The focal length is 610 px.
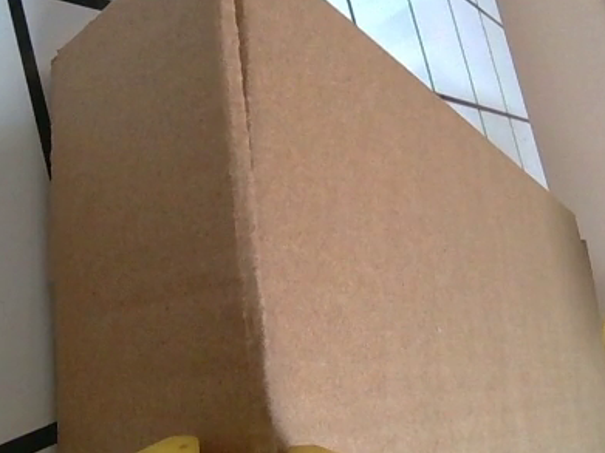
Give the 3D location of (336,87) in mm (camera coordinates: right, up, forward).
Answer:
(7, 29, 130)

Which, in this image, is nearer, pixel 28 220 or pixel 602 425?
pixel 28 220

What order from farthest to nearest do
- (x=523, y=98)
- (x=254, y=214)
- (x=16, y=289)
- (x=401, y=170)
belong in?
1. (x=523, y=98)
2. (x=401, y=170)
3. (x=16, y=289)
4. (x=254, y=214)

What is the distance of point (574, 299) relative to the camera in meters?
0.288

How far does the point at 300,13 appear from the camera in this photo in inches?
4.90

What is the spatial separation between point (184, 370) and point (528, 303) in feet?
0.518

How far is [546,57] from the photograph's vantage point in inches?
27.39

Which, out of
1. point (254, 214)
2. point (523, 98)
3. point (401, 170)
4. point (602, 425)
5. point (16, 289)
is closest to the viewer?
point (254, 214)

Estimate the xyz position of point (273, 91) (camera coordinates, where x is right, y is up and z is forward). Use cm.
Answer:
(-0.5, 2.4, 10.9)

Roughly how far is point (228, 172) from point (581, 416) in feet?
0.698

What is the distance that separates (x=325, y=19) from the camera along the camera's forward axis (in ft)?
0.437

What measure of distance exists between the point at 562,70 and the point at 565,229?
44.9 cm

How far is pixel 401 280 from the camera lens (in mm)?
137

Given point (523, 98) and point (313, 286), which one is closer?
point (313, 286)

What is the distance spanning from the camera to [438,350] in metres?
0.146

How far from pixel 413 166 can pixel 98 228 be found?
8.1 cm

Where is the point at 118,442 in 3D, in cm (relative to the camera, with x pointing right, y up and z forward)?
(-3.2, -3.7, 10.1)

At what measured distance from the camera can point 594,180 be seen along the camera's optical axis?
67.9cm

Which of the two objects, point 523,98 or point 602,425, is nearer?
point 602,425

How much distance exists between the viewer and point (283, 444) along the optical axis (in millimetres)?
89

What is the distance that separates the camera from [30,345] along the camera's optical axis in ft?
0.383

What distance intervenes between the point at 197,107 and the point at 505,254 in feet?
0.453

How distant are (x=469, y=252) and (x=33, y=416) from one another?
4.82 inches
